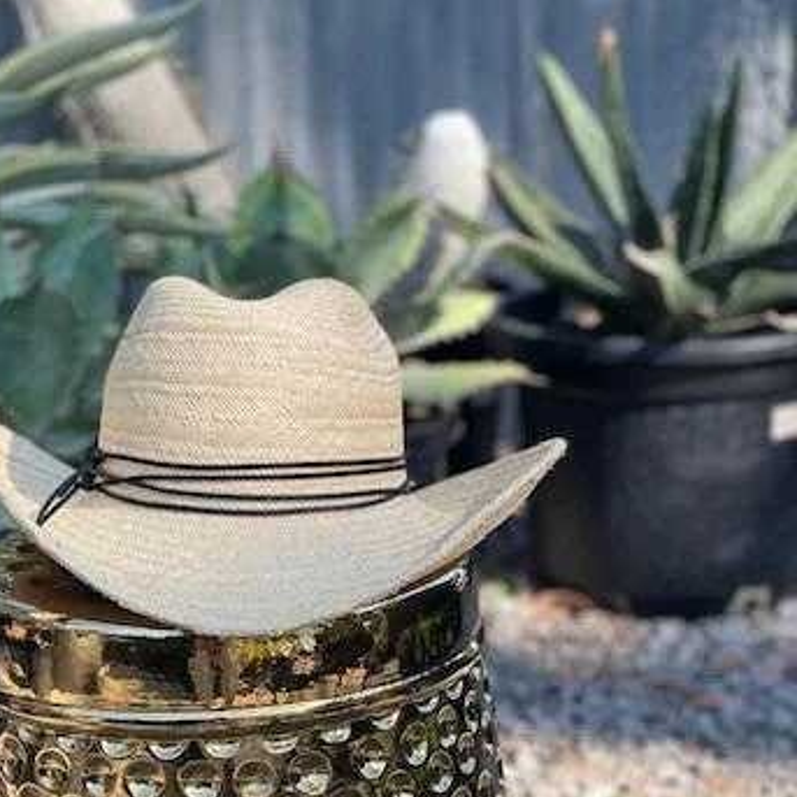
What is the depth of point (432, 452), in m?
3.577
